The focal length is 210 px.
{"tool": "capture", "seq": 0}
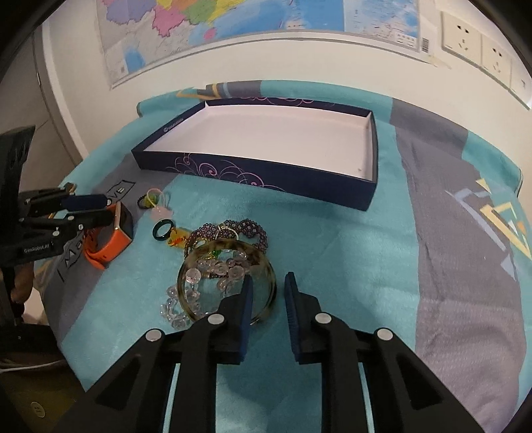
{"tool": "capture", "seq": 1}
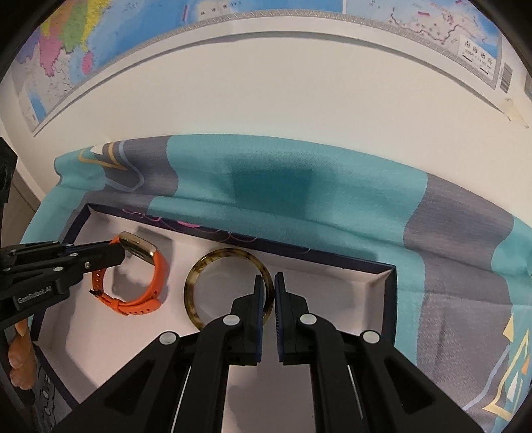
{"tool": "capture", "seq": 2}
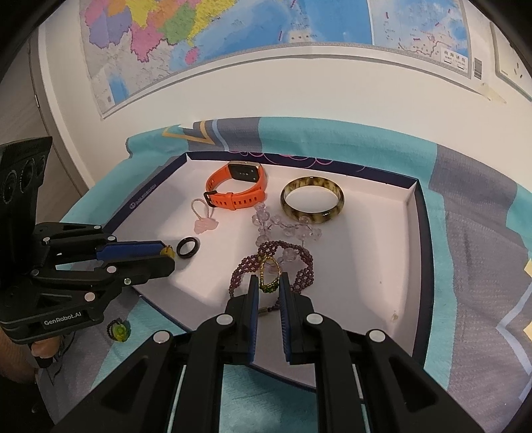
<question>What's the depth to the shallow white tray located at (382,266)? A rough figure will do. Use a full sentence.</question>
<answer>The distance from the camera to the shallow white tray located at (382,266) is 14 centimeters.</answer>
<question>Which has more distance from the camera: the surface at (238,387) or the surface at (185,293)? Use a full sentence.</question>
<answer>Between the surface at (185,293) and the surface at (238,387), the one lying at greater depth is the surface at (185,293).</answer>
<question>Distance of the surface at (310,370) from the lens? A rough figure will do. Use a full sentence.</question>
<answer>From the look of it, the surface at (310,370) is 10 centimeters from the camera.</answer>
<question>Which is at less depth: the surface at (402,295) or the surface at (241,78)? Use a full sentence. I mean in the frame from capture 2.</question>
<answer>Of the surface at (402,295) and the surface at (241,78), the shallower in depth is the surface at (402,295).</answer>
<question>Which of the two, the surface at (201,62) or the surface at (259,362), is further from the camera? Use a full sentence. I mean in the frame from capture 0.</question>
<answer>Seen from the camera, of the surface at (201,62) and the surface at (259,362) the further one is the surface at (201,62).</answer>
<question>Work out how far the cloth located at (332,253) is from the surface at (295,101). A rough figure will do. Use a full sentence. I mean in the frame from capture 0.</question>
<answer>Taking depth into account, the cloth located at (332,253) and the surface at (295,101) are 25 centimeters apart.</answer>
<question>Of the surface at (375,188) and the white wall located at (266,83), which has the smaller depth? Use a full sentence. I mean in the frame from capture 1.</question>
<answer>Of the surface at (375,188) and the white wall located at (266,83), the lower depth value goes to the white wall located at (266,83).</answer>
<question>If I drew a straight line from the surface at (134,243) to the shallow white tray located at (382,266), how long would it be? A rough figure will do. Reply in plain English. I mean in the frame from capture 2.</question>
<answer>Straight-line distance, the surface at (134,243) to the shallow white tray located at (382,266): 19 centimeters.</answer>
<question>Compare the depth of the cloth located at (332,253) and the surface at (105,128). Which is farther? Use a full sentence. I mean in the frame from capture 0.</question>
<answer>As for the cloth located at (332,253) and the surface at (105,128), the farther away is the surface at (105,128).</answer>
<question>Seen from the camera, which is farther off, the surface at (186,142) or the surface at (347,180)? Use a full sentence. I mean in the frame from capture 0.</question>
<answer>Of the surface at (186,142) and the surface at (347,180), the more distant from the viewpoint is the surface at (186,142).</answer>
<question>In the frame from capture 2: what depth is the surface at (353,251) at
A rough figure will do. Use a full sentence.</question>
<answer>The distance from the camera to the surface at (353,251) is 15 centimeters.</answer>
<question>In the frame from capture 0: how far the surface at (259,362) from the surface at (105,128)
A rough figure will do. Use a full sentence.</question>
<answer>The distance separating the surface at (259,362) and the surface at (105,128) is roughly 110 centimeters.</answer>
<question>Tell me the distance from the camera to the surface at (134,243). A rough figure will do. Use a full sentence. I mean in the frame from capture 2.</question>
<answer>The surface at (134,243) appears at a camera distance of 14 centimeters.</answer>
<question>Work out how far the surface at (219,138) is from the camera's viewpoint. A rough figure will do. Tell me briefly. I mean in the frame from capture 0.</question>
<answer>The depth of the surface at (219,138) is 26 centimeters.</answer>
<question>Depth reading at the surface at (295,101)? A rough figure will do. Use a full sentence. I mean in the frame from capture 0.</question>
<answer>The surface at (295,101) lies at roughly 27 centimeters from the camera.</answer>
